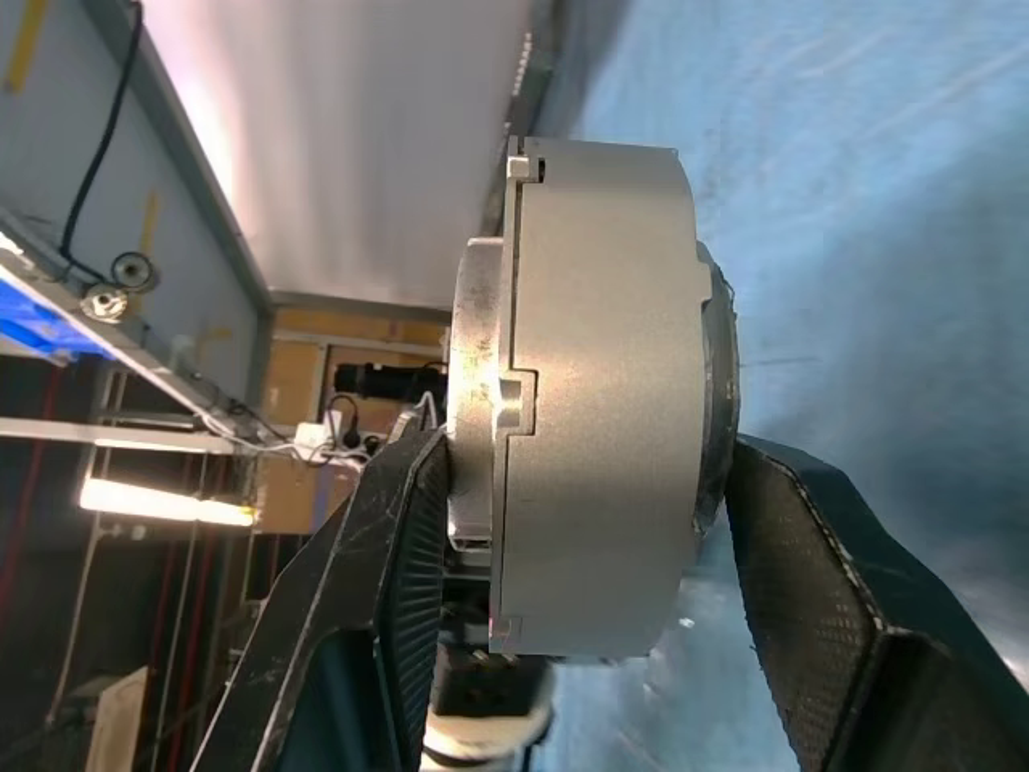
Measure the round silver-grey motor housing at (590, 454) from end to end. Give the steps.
Real span ≈ 8.3 cm
Edge pixels: (583, 653), (602, 145)
Span in pixels = sqrt((602 - 583)^2 + (653 - 145)^2) = 508 px
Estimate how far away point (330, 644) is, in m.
0.061
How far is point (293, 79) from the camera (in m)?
0.826
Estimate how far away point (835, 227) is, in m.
0.177
